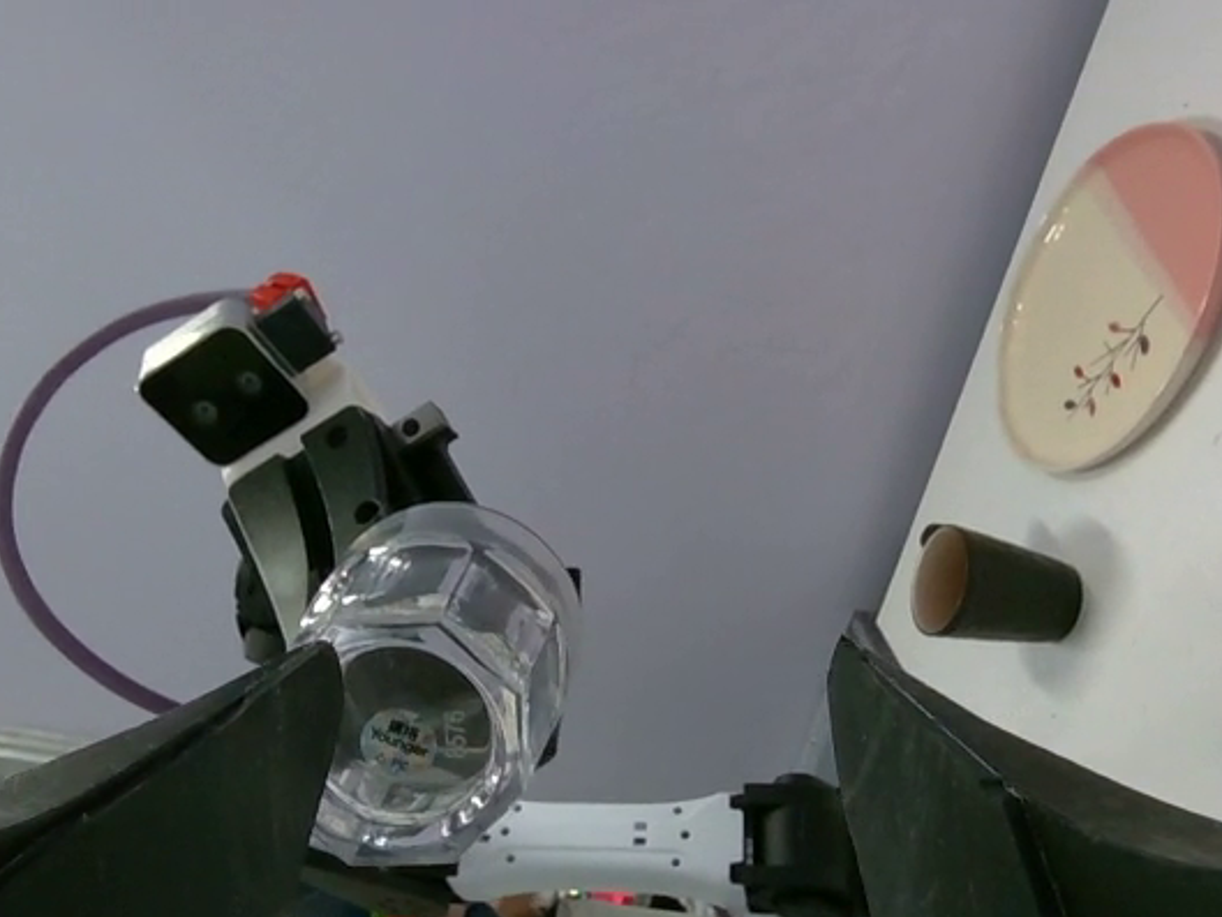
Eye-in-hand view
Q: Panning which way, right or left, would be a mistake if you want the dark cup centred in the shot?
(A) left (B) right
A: (A) left
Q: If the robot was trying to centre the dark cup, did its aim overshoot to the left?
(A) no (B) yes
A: (B) yes
